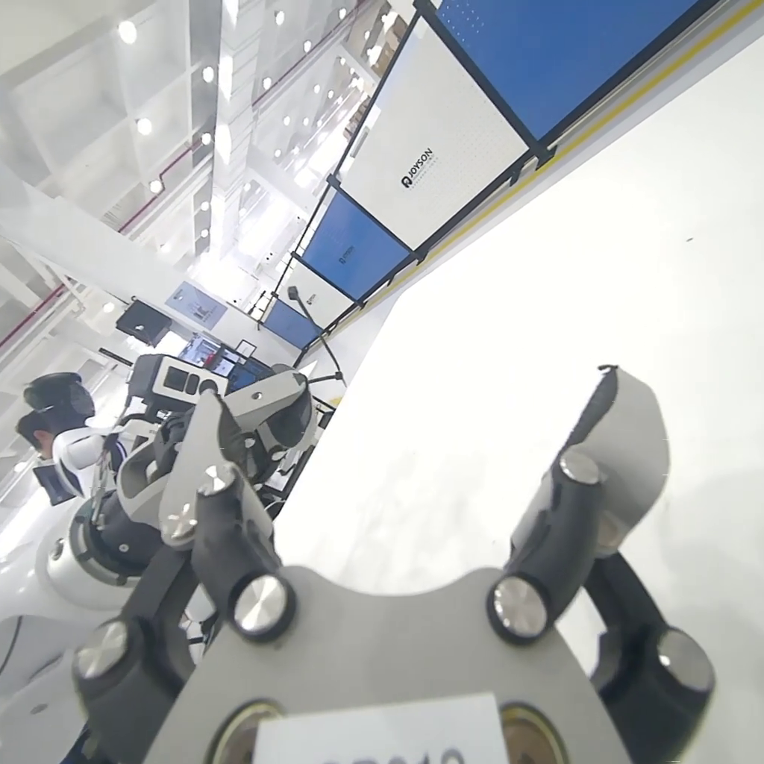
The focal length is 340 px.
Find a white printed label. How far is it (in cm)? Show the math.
Location: (428, 742)
Edge pixels: (257, 740), (503, 740)
Span in the image = 503 - 257 = 246 px
True span ≈ 3.2 cm
Depth = focal length · true span / span in the image = 340 · 3.2 / 246 = 4.4 cm
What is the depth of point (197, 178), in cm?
559.7
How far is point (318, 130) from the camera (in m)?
5.951
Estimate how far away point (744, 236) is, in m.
0.197
